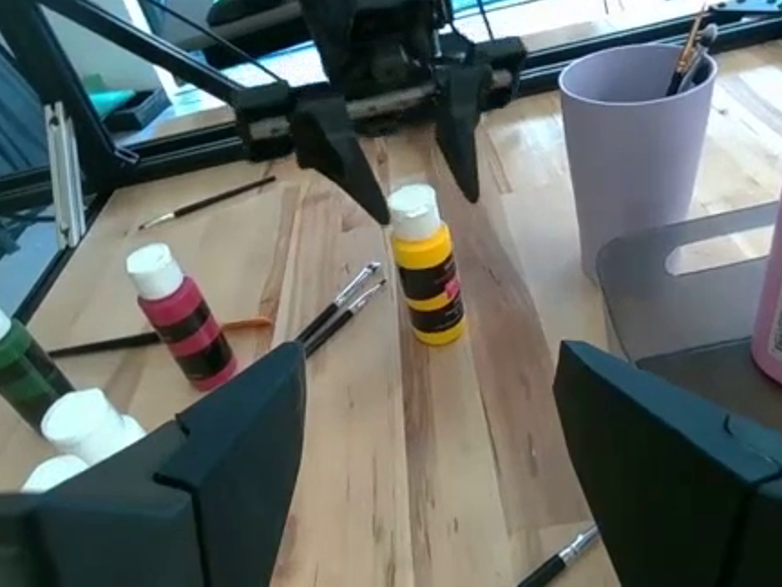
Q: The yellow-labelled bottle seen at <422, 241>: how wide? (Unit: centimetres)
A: roughly 3.1 centimetres
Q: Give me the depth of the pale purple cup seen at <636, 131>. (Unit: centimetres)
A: roughly 28.4 centimetres
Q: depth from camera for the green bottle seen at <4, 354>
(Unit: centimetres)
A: roughly 33.5 centimetres
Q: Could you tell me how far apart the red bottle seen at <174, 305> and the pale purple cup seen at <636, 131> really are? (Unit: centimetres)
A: roughly 26.2 centimetres
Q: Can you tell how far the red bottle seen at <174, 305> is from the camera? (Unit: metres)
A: roughly 0.334 metres
